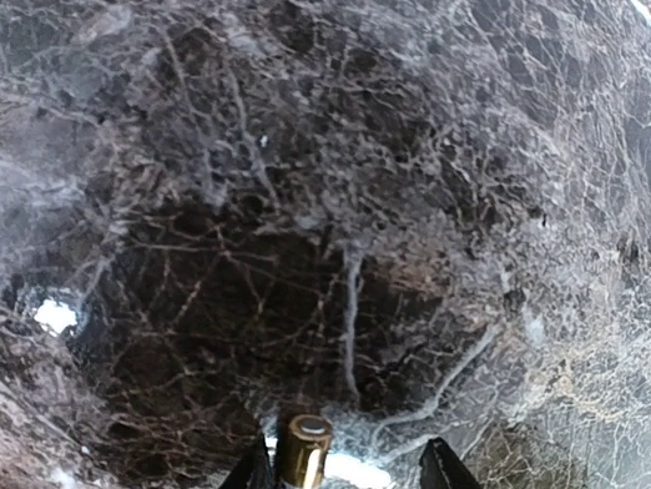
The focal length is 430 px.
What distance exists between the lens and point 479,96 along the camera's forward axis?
0.09m

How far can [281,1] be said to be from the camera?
0.248ft

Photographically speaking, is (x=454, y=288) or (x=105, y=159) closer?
(x=105, y=159)

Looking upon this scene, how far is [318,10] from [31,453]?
0.402 ft

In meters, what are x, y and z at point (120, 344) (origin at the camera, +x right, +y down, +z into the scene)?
(-0.043, 0.021, 0.082)

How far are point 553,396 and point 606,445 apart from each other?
5.7 cm

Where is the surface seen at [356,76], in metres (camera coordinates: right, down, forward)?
(0.006, -0.034, 0.082)

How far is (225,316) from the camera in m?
0.09

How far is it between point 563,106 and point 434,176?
1.73 inches

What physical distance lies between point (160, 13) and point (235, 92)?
2.3cm

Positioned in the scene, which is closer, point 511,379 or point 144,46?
point 144,46

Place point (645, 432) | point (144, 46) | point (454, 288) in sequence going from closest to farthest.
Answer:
point (144, 46) < point (454, 288) < point (645, 432)

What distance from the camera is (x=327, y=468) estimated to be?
0.331ft

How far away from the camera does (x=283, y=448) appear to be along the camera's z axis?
3.59 inches

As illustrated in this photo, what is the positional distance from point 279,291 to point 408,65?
0.06m

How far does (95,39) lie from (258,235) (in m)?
0.05

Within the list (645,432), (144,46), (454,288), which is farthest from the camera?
(645,432)

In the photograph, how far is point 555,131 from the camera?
97 millimetres

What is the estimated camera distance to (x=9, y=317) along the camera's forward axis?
7.4cm

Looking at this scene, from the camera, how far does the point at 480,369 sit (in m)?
0.11

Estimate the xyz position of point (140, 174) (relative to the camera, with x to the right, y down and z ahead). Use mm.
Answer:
(-36, -13, 76)

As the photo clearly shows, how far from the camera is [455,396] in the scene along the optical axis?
10.6cm

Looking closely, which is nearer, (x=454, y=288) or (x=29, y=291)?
(x=29, y=291)
